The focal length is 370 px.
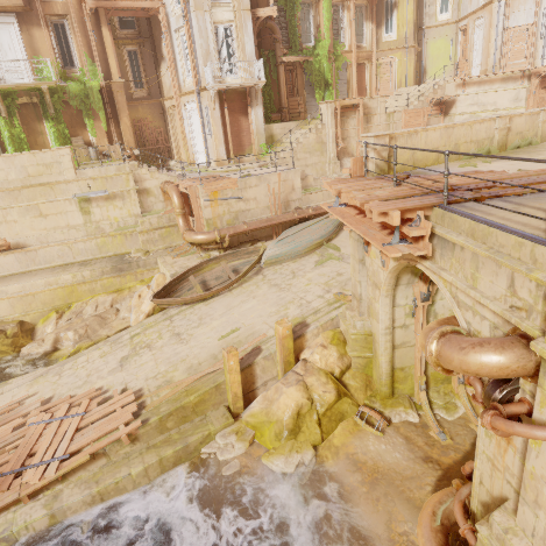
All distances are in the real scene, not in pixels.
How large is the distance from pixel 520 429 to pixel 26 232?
20.6 metres

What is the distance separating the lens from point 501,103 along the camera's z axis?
81.6 feet

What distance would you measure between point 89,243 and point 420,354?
644 inches

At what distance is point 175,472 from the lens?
34.4ft

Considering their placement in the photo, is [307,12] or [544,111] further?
[307,12]

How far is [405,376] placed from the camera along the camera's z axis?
11136 mm

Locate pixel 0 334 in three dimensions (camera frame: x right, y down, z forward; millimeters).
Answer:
(-12060, 2682, 16238)

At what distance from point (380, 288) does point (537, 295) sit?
5.17 metres

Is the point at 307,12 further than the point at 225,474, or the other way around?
the point at 307,12

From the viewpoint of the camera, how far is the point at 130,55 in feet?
78.2

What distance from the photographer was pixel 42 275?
1768cm

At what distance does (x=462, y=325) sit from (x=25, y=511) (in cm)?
1080

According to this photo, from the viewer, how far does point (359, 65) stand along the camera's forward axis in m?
29.2

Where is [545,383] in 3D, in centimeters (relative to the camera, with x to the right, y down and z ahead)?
(323, 130, 462)

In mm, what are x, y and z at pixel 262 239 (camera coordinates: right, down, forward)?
(-565, -1803, 19172)

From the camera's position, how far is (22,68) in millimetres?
19779

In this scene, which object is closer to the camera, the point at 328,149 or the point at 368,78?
the point at 328,149

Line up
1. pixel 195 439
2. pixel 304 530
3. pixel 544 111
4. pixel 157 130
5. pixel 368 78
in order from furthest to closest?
pixel 368 78 → pixel 157 130 → pixel 544 111 → pixel 195 439 → pixel 304 530

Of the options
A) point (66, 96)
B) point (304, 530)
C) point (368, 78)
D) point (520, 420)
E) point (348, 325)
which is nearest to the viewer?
point (520, 420)

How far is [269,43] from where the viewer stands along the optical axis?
23971 millimetres

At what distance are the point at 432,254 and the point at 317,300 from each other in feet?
22.7

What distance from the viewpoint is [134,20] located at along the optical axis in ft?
76.2

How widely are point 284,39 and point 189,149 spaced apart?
403 inches
